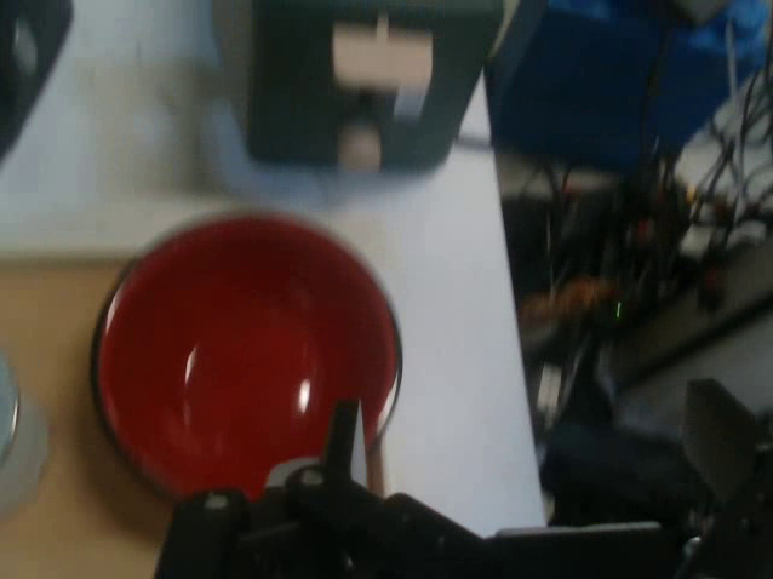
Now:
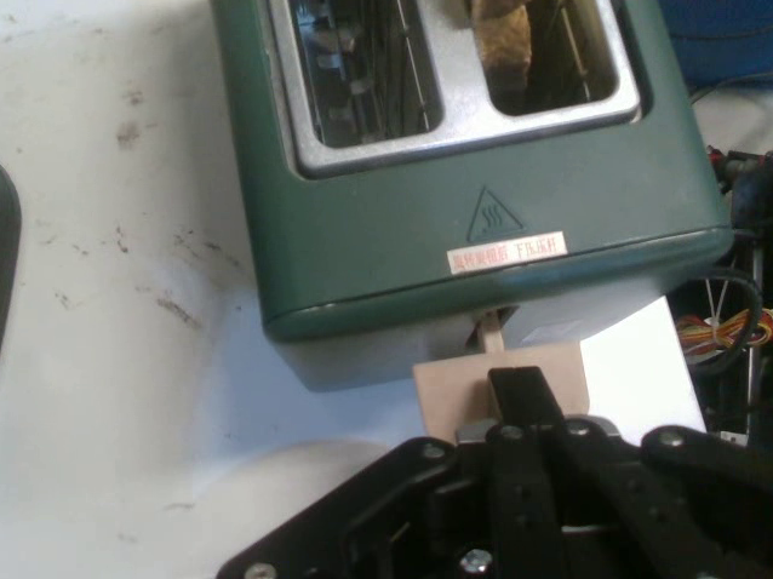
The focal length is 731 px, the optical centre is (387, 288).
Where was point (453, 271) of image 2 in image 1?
out of view
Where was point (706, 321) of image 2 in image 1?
[546, 297]
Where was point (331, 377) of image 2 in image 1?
[271, 119]
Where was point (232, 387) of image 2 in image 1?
[195, 159]
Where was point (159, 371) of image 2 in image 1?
[146, 139]
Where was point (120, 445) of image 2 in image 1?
[110, 176]
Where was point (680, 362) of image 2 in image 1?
[495, 205]
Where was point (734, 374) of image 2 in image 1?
[562, 340]
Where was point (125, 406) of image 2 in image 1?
[118, 154]
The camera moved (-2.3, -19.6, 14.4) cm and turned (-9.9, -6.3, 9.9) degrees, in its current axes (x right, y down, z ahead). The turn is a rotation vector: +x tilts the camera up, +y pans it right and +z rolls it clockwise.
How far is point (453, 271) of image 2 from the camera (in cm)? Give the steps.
Match in image 1: out of view, so can't triangulate
Estimated depth ≈ 18.5 cm
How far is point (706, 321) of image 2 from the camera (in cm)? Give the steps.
Match in image 1: (546, 297)
Lens distortion: small
With the camera's turn undone = (546, 297) rotated by (9.9, 6.3, -9.9) degrees = (624, 132)
Parallax in y = 132 - 321 = -189 px
Pixels from centre = 132 - 288 = -156 px
Depth = (focal length · move down - pixels from centre · move ahead) / parallax = (731 · (-19.6) - (-156) · 14.4) / (-189) = (-14327.6 - (-2246.4)) / (-189) = -12081.2 / (-189) = 63.9 cm
